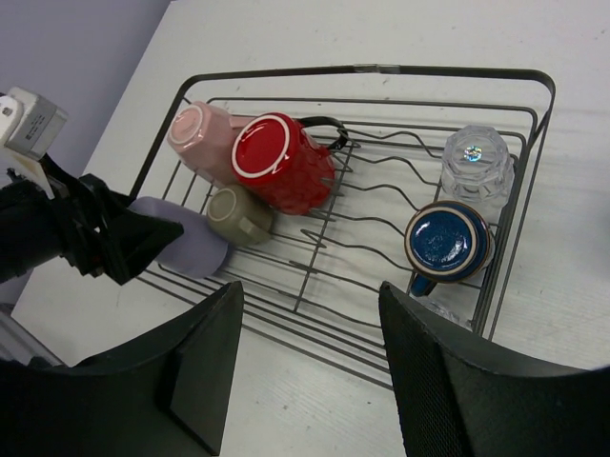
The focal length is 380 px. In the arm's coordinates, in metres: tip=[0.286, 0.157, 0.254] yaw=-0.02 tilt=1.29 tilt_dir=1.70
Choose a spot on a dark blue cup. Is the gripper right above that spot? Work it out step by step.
Dark blue cup: pixel (447, 241)
Spot straight below the gripper: (426, 339)
Gap right in the picture ≈ 0.040 m
Gap up in the picture ≈ 0.056 m
Picture right, in the arm's axes = (cos(yaw), sin(yaw)) = (cos(-0.02), sin(-0.02)) = (1.000, -0.020)
Picture up, in the arm's axes = (-sin(yaw), cos(yaw)) = (0.020, 1.000)
Move = gap right × picture right + gap up × picture up = 0.040 × (1.000, -0.020) + 0.056 × (0.020, 1.000) = (0.041, 0.055) m
New position = tip + move = (0.286, 0.157) + (0.041, 0.055) = (0.327, 0.212) m
Distance to move = √(0.041² + 0.055²) = 0.069 m
Lined up (within 0.02 m)? 0.069 ≥ 0.02, so no
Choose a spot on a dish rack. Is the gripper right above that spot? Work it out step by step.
Dish rack: pixel (381, 69)
Spot straight below the gripper: (426, 339)
Gap right in the picture ≈ -0.018 m
Gap up in the picture ≈ 0.324 m
Picture right, in the arm's axes = (cos(yaw), sin(yaw)) = (cos(-0.02), sin(-0.02)) = (1.000, -0.020)
Picture up, in the arm's axes = (-sin(yaw), cos(yaw)) = (0.020, 1.000)
Move = gap right × picture right + gap up × picture up = -0.018 × (1.000, -0.020) + 0.324 × (0.020, 1.000) = (-0.012, 0.324) m
New position = tip + move = (0.286, 0.157) + (-0.012, 0.324) = (0.274, 0.481) m
Distance to move = √((-0.012)² + 0.324²) = 0.324 m
Lined up (within 0.02 m)? 0.324 ≥ 0.02, so no
